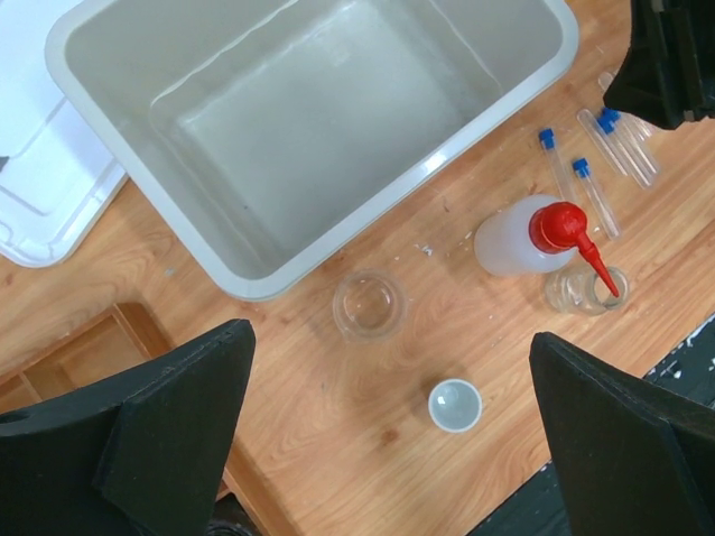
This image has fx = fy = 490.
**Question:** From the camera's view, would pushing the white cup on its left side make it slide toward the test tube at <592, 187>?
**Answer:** yes

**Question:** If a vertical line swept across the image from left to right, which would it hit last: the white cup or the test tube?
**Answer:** the test tube

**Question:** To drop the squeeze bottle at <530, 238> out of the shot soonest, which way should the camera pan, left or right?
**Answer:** left

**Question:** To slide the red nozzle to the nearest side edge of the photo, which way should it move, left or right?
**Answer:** right

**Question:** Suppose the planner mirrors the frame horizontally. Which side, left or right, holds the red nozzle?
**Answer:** left

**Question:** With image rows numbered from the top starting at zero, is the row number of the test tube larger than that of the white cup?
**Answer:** no

